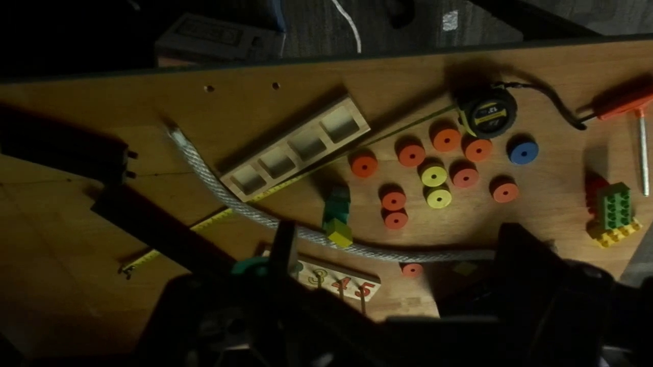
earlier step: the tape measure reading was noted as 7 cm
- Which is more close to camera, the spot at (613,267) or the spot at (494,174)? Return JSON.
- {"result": "spot at (494,174)"}
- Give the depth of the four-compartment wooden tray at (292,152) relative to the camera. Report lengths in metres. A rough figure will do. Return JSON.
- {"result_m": 0.50}
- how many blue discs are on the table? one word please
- one
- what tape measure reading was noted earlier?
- the reading noted earlier was 7 cm.
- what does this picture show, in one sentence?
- it shows a wooden table in low light with coloured discs, toy blocks, a tape measure, a grey rope and a wooden tray on it.
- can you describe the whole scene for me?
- a dimly lit wooden table is seen from above, with a grey rope, a stretched-out yellow tape measure and a wooden tray with compartments on it. there are also red, orange, yellow and blue discs with holes, plus some colourful toy blocks. dark shapes that look like parts of a gripper cover some of the bottom of the view.
